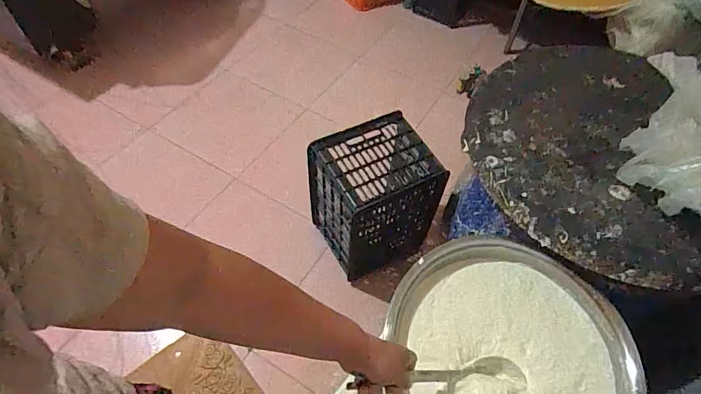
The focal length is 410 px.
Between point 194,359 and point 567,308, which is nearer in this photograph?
point 567,308

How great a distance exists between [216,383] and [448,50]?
174.5 centimetres

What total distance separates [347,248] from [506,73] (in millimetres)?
744

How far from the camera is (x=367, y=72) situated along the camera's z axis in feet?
7.308

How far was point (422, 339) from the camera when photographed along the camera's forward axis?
706mm

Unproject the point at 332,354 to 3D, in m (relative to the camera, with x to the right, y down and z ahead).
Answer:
(-0.021, 0.185, 0.486)

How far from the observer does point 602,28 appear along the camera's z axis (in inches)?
61.16

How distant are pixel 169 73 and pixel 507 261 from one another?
1.726 meters

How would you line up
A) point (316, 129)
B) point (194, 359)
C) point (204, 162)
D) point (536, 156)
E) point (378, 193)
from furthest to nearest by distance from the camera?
1. point (316, 129)
2. point (204, 162)
3. point (194, 359)
4. point (378, 193)
5. point (536, 156)

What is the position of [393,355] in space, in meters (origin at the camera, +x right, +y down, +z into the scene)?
(0.056, 0.205, 0.534)

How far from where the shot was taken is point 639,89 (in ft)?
2.942

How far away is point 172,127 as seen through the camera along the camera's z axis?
1877 mm

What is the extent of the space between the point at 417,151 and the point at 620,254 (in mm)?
662

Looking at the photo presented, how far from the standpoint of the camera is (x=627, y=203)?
2.405 ft

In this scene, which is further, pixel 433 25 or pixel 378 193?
pixel 433 25

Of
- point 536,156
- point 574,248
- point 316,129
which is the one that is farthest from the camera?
point 316,129

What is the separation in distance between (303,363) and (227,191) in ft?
2.664

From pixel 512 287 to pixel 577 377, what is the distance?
17.9 cm

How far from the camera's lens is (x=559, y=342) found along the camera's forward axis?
0.720 metres

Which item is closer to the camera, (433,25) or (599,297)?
(599,297)

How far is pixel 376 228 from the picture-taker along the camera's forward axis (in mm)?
1338

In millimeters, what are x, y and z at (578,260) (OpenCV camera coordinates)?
(404, 113, 707)

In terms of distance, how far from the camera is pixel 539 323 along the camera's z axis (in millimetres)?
739
